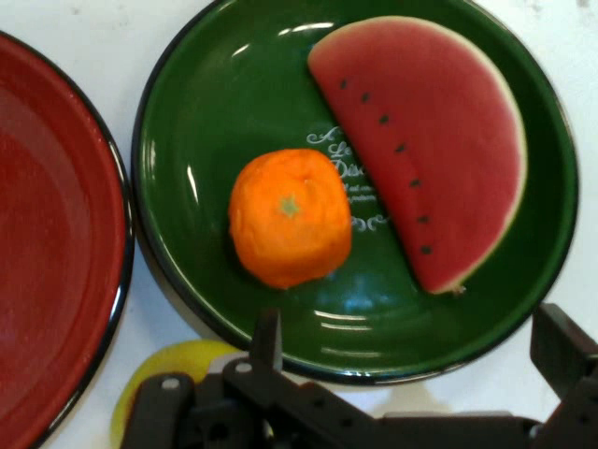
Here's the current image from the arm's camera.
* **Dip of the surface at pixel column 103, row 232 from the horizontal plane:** 49 degrees
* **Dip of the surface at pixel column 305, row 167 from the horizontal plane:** 4 degrees
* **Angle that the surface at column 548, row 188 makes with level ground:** 54 degrees
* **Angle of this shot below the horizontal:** 73 degrees
